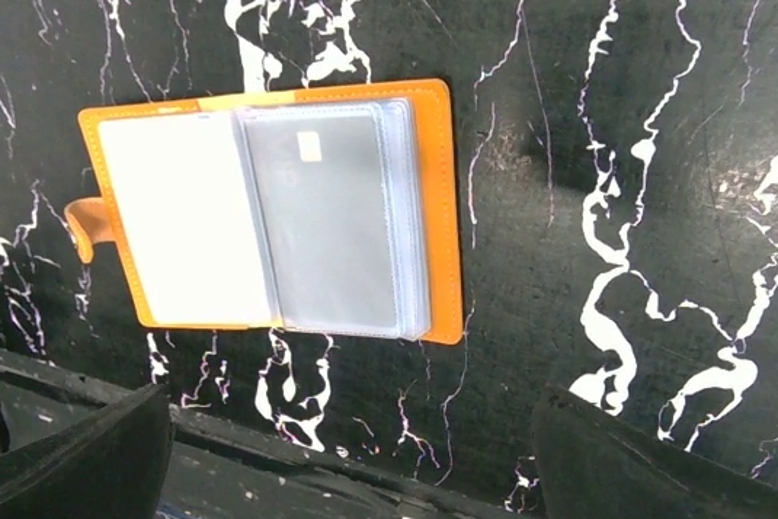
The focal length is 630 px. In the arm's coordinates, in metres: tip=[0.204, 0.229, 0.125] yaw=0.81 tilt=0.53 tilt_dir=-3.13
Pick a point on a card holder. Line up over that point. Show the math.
Card holder: pixel (281, 220)
Going straight down, the gripper lands at: (458, 236)
Offset right in the image ≈ -0.071 m
Offset up in the image ≈ 0.000 m
Image right, in the arm's axes = (cos(yaw), sin(yaw)) = (cos(0.81), sin(0.81)) = (0.689, 0.724)
Image up, in the arm's axes = (-sin(yaw), cos(yaw)) = (-0.724, 0.689)
Move = offset right × image right + offset up × image up = -0.071 × (0.689, 0.724) + 0.000 × (-0.724, 0.689) = (-0.049, -0.051) m
Target = tip + move = (0.204, 0.229) + (-0.049, -0.051) = (0.155, 0.178) m
Length of the move = √((-0.049)² + (-0.051)²) = 0.071 m
Lined up already (within 0.02 m)? 0.071 ≥ 0.02, so no
